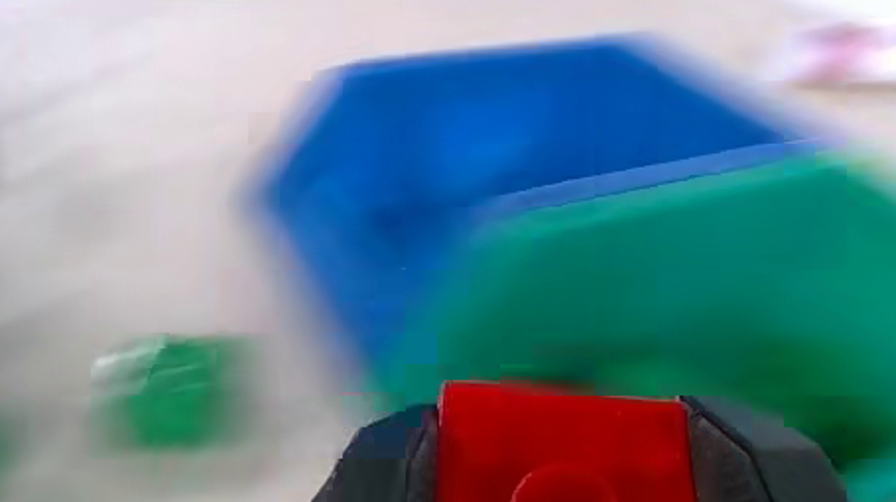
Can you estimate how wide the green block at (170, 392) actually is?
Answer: 4 cm
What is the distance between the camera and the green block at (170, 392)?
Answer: 24 cm
